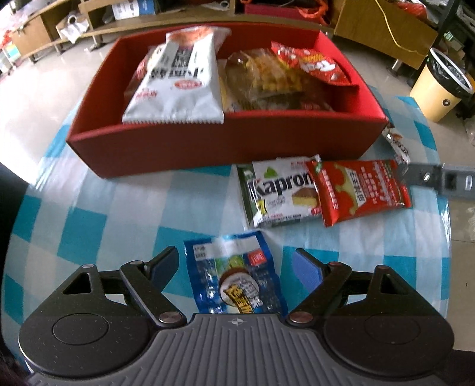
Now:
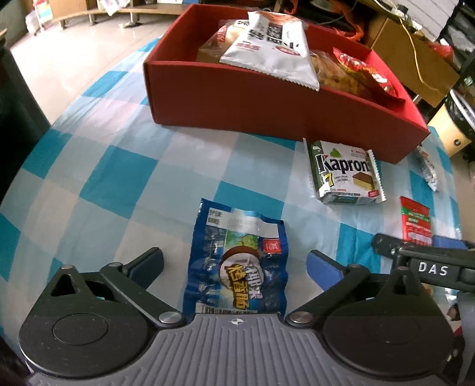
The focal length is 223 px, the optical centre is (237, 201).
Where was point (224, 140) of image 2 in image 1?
[159, 183]
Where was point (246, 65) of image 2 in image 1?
[145, 118]
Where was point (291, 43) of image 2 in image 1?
[196, 69]
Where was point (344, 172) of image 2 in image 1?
[281, 193]
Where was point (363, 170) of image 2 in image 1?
[306, 184]
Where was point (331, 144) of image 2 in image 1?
[265, 163]
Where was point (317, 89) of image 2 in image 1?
[221, 122]
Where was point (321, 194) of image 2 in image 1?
[255, 225]
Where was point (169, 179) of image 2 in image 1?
[118, 231]
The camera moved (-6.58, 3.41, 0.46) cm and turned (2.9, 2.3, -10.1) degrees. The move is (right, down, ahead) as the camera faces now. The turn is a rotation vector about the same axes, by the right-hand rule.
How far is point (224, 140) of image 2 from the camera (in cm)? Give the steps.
In image 1: (159, 183)
Lens distortion: small
Without the rotation = (159, 183) rotated by (-2.9, -2.3, 10.1) degrees = (153, 180)
Disparity in x = 153 - 224 = -71 px
Pixels from centre = 153 - 237 = -84 px
Depth = (focal length * move right - pixels from centre * move ahead) / disparity = (223 * (-6.58) - (-84) * 0.46) / (-71) = (-1467.34 - (-38.64)) / (-71) = -1428.7 / (-71) = 20.1 cm
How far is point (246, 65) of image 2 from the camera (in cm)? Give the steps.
In image 1: (145, 118)
Lens distortion: too large to triangulate
Estimated depth: about 13.6 cm
